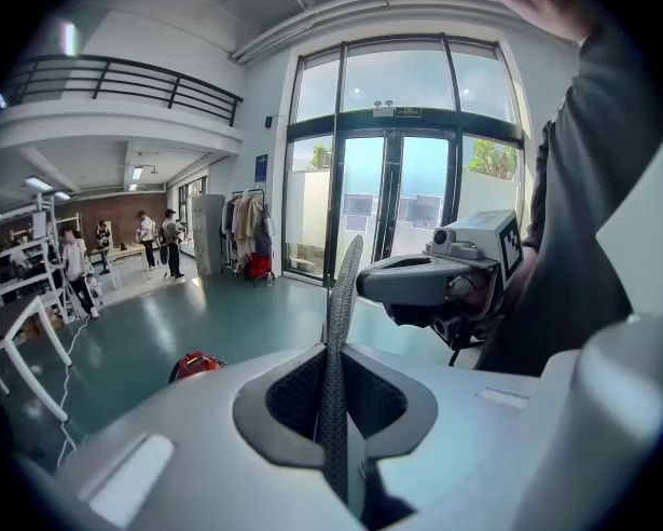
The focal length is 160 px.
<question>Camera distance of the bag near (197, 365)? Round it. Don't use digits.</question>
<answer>Fifty-nine centimetres.</answer>
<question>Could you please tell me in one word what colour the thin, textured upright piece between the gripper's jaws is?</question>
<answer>Grey</answer>
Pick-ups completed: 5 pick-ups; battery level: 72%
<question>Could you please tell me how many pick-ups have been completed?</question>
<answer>5 pick-ups have been completed.</answer>
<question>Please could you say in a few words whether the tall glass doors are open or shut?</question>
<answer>They appear shut</answer>
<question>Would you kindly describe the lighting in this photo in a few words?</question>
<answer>Bright daylight through large windows</answer>
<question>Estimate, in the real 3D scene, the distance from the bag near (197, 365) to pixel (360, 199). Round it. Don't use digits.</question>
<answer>Two hundred thirty-five centimetres.</answer>
